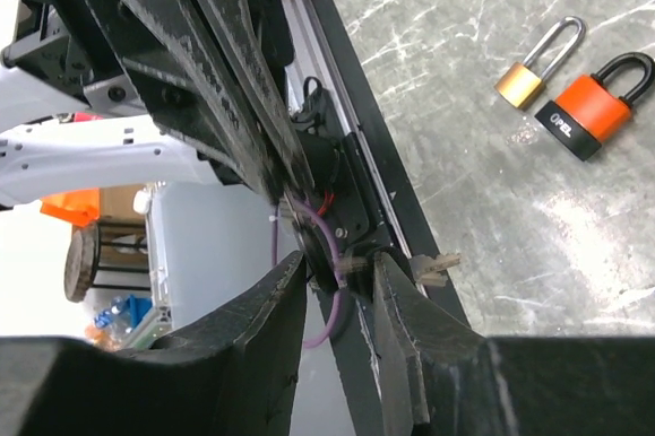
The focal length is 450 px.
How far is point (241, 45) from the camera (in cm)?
11.3
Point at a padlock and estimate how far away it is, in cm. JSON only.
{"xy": [587, 114], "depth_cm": 28.8}
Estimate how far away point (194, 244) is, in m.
0.741
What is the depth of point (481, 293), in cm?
35.0
